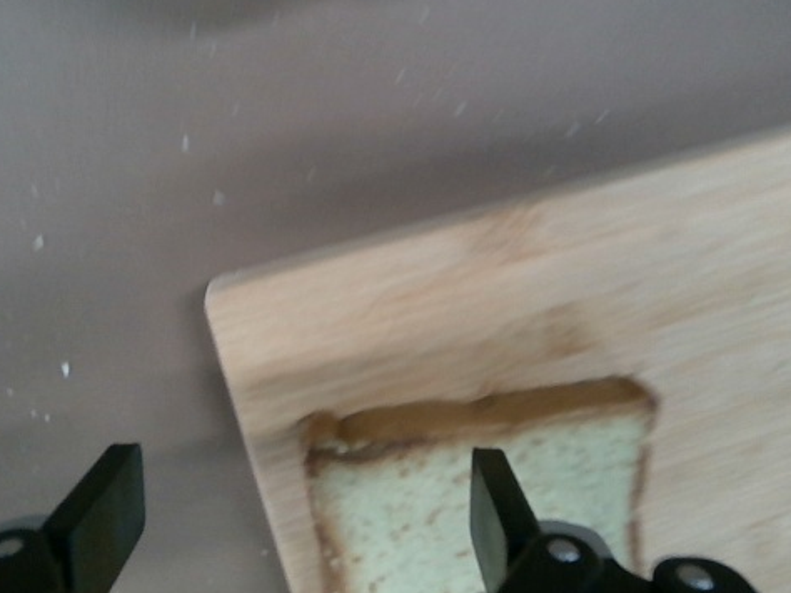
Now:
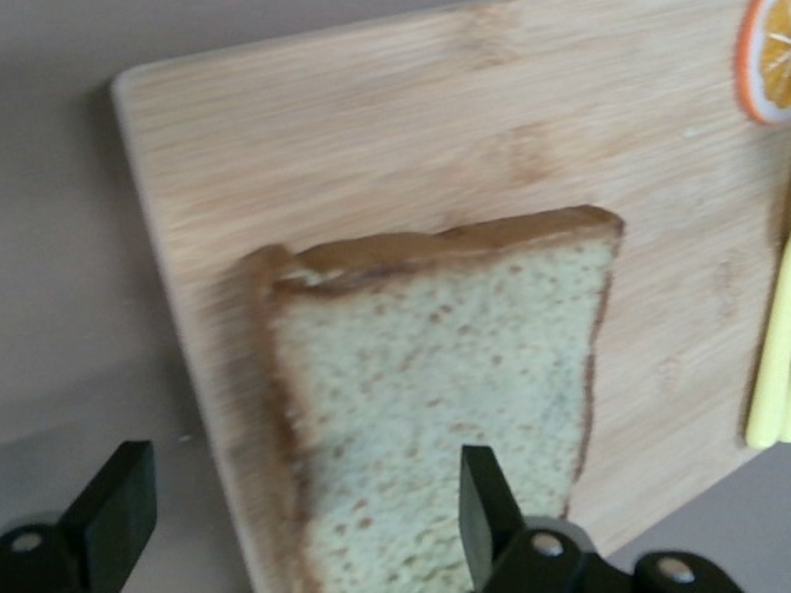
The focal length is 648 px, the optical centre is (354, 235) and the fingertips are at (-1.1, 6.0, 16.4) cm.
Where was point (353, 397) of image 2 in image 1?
[383, 543]
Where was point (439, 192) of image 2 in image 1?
[475, 366]
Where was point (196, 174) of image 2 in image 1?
[259, 359]
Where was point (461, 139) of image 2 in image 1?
[493, 322]
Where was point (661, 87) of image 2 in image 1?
[714, 262]
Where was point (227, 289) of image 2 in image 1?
[286, 444]
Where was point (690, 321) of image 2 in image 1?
[784, 485]
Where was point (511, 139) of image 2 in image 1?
[544, 319]
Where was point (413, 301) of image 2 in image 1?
[434, 467]
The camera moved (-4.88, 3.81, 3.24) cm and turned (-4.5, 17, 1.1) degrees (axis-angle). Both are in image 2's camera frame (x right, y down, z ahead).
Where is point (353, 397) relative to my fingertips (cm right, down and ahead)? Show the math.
Same point in image 1: (383, 543)
Lens distortion: small
With the camera's turn undone = (383, 543) rotated by (4.5, -17, -1.1) degrees = (195, 492)
Parallax in x = 195 - 353 = -158 px
Pixels from centre = 195 - 354 = -159 px
Depth = (focal length * move right - pixels from centre * move ahead) / parallax = (648 * (-4.88) - (-159) * 3.24) / (-158) = (-3162.24 - (-515.16)) / (-158) = -2647.08 / (-158) = 16.8 cm
Right of the camera = (x - centre x) * depth / focal length = (353 - 354) * 16.8 / 648 = 0.0 cm
Down from the camera = (y - centre y) * depth / focal length = (397 - 235) * 16.8 / 648 = 4.2 cm
Offset = (right, down, depth) - fingertips = (0.0, 4.2, 16.8) - (-1.1, 6.0, 16.4) = (1.1, -1.8, 0.4) cm
Between the fingers? maybe
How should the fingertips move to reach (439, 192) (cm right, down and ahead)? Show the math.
Same point in image 1: (475, 366)
Lens distortion: small
With the camera's turn undone = (475, 366) rotated by (4.5, -17, -1.1) degrees = (283, 312)
Parallax in x = 283 - 439 = -156 px
Pixels from centre = 283 - 354 = -71 px
Depth = (focal length * move right - pixels from centre * move ahead) / parallax = (648 * (-4.88) - (-71) * 3.24) / (-156) = (-3162.24 - (-230.04)) / (-156) = -2932.2 / (-156) = 18.8 cm
Right of the camera = (x - centre x) * depth / focal length = (439 - 354) * 18.8 / 648 = 2.5 cm
Down from the camera = (y - centre y) * depth / focal length = (192 - 235) * 18.8 / 648 = -1.2 cm
Offset = (right, down, depth) - fingertips = (2.5, -1.2, 18.8) - (-1.1, 6.0, 16.4) = (3.6, -7.2, 2.4) cm
Between the fingers? no
